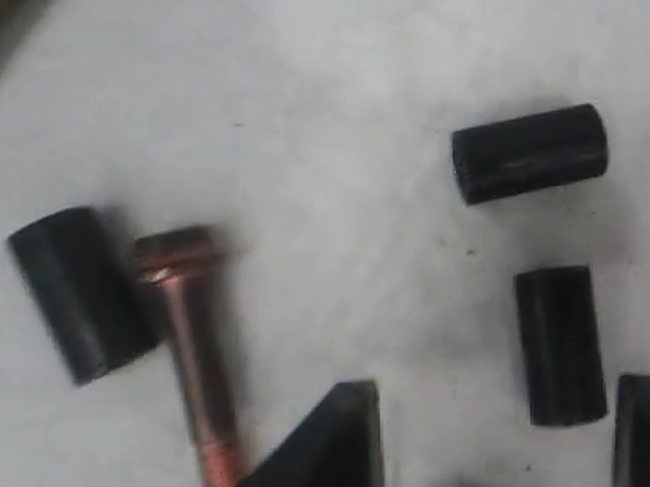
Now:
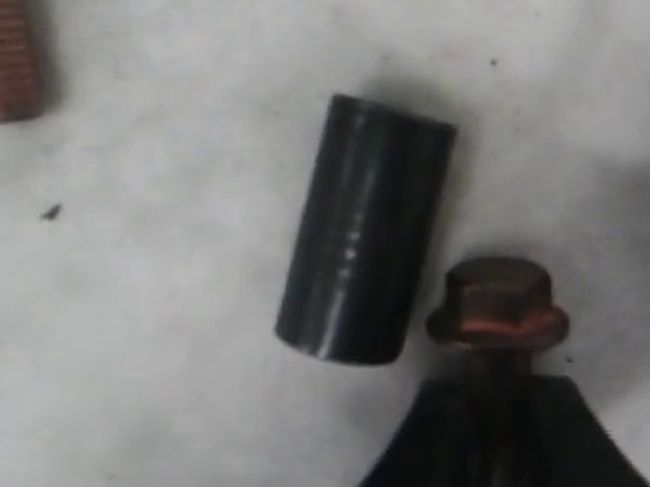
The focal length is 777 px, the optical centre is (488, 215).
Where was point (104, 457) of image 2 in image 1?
out of view
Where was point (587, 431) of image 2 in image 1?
on the gripper
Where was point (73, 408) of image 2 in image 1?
out of view
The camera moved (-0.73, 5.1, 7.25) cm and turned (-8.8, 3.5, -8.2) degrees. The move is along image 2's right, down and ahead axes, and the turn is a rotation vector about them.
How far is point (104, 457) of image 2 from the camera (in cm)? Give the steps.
Match in image 1: out of view, so can't triangulate
Estimated depth ≈ 11.6 cm
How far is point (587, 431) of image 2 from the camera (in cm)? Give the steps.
Match in image 1: it moves with the camera, so can't triangulate
Estimated depth ≈ 9.6 cm
